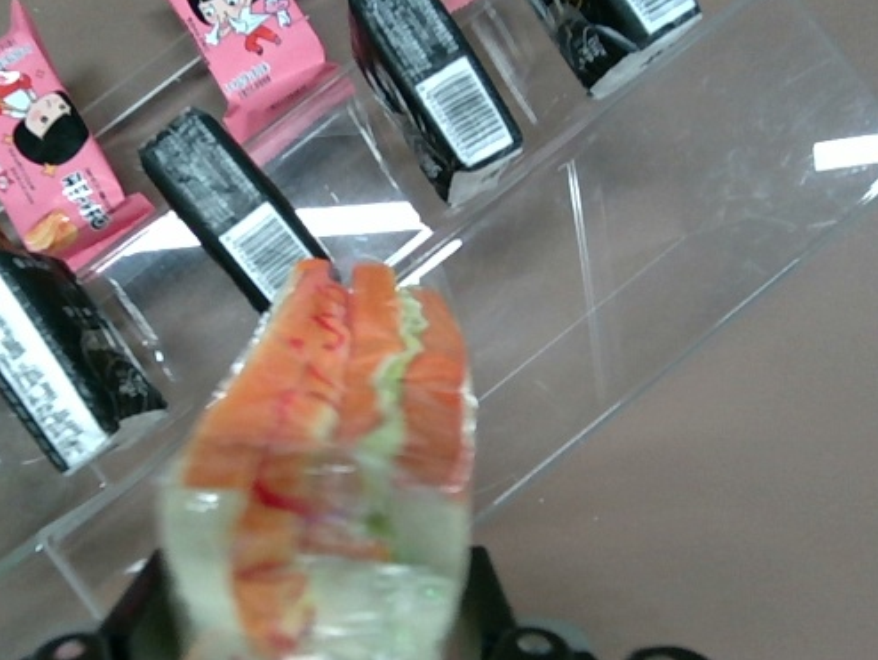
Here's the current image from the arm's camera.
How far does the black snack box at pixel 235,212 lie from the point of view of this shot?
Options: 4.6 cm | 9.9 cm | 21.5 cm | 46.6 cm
21.5 cm

